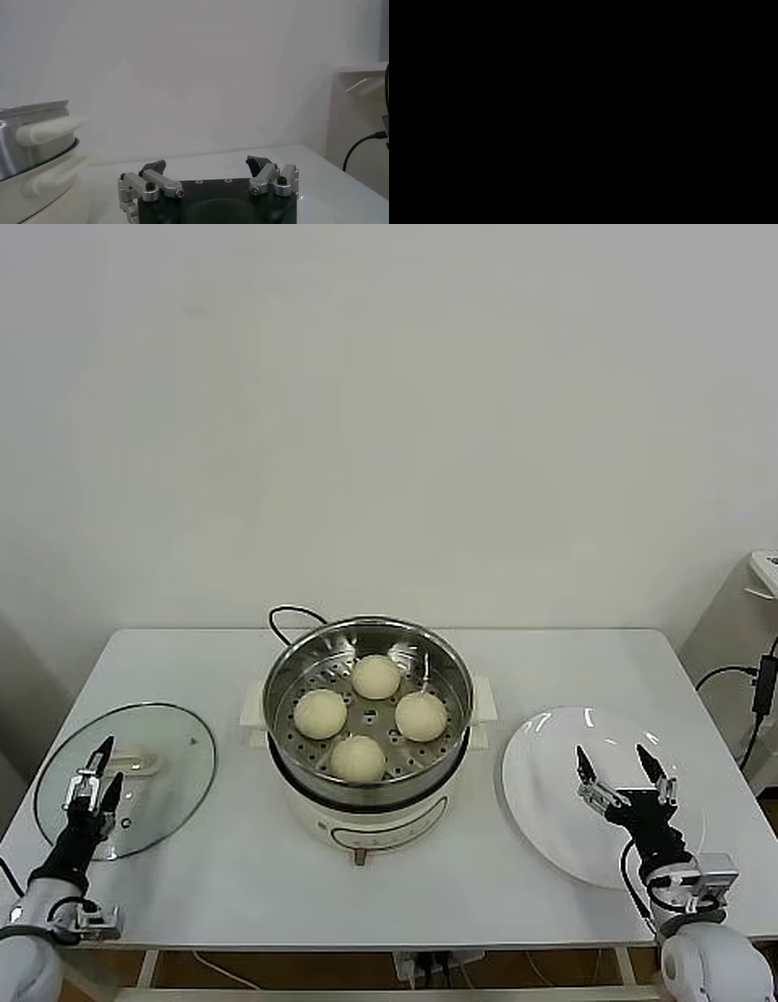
<question>How far would I have to move to get from point x=290, y=107 to the steamer at x=36, y=147 in a straight line? (in millimeters) Tell me briefly.</question>
<answer>Best guess: 592 mm.</answer>
<question>Estimate how far from the lens the steamer at x=36, y=147 is. (in millimeters) Tell me briefly.</question>
<answer>That's 247 mm.</answer>
<question>Next: point x=290, y=107 or point x=39, y=115, which is closer to the camera? Tell me briefly.</question>
<answer>It's point x=39, y=115.</answer>
